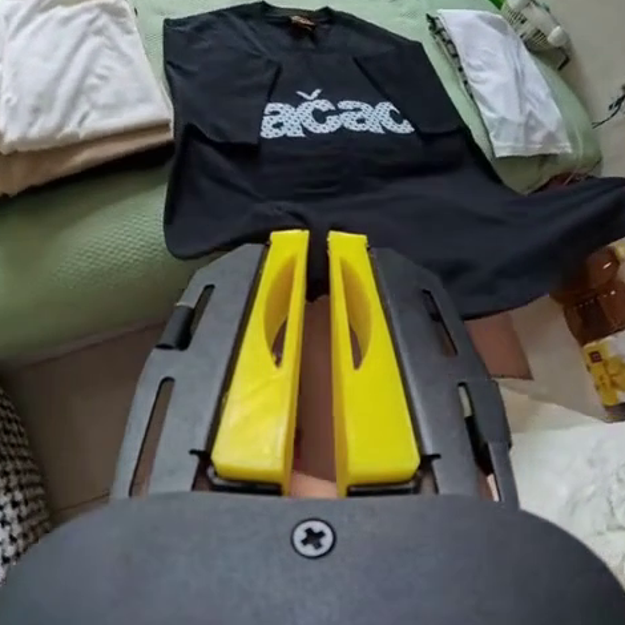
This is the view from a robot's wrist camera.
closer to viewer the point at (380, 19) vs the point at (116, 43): The point at (116, 43)
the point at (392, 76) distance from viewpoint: 71.6 cm
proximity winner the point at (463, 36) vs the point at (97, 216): The point at (97, 216)
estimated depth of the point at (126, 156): 48.5 cm
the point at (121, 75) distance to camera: 44.0 cm
